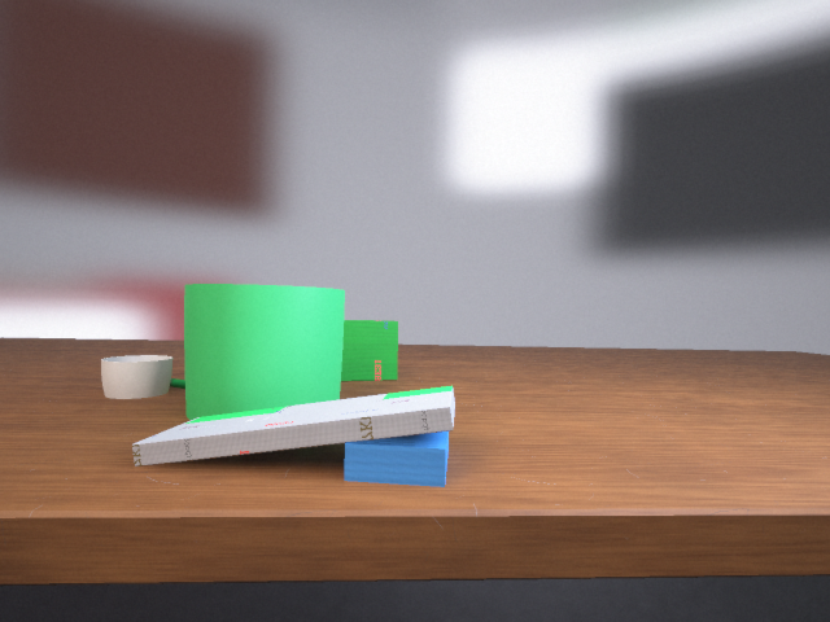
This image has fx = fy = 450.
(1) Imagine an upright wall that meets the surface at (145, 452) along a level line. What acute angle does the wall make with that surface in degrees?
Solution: 0
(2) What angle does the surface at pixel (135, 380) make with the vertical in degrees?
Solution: 6
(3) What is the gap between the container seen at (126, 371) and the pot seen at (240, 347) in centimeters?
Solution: 5.8
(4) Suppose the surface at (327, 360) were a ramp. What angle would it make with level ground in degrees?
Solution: 88
